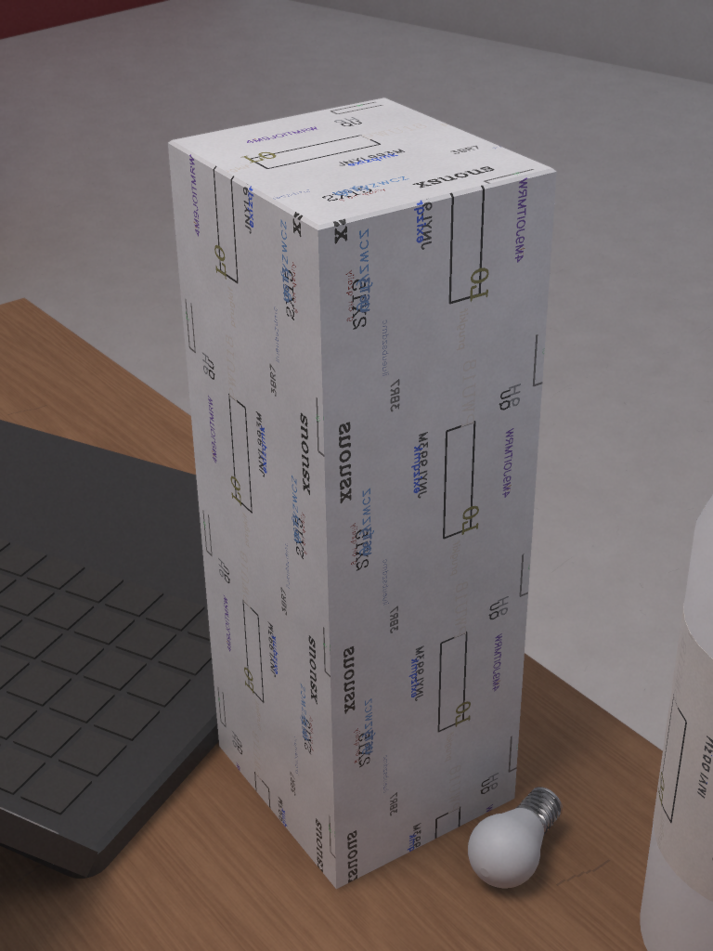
What's the end-to-end length of the box in centimetres?
22.6cm
What depth does the camera see the box at in centimetres?
34.5cm
will need to grip the box, how wide is it
[centimetres]
10.4cm
